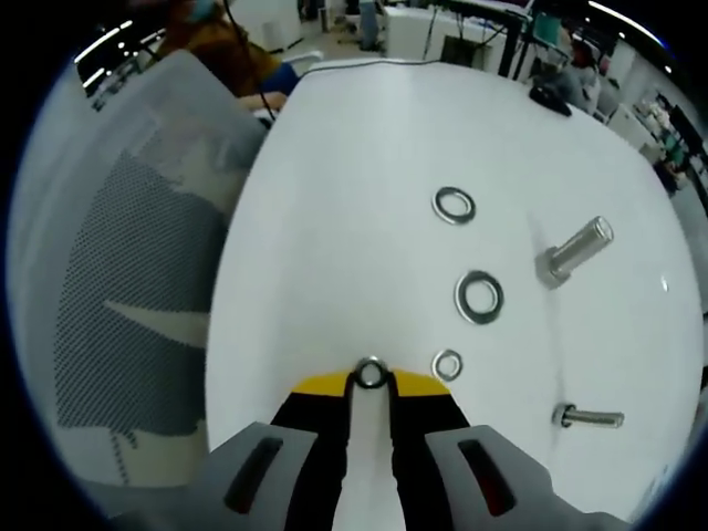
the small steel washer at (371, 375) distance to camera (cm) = 12.3
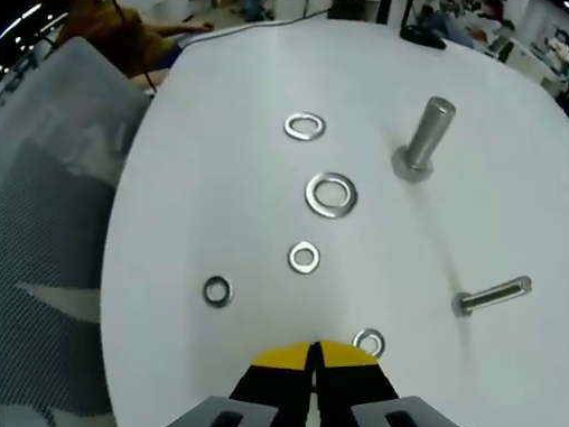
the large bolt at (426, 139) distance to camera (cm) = 13.2
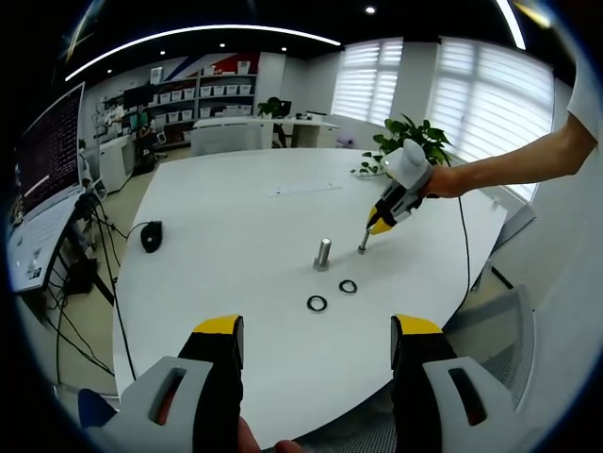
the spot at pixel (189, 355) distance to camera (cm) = 6.2
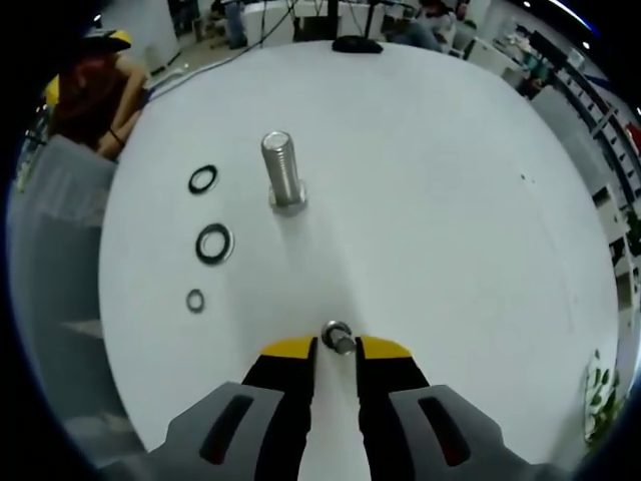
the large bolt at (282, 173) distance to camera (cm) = 12.7
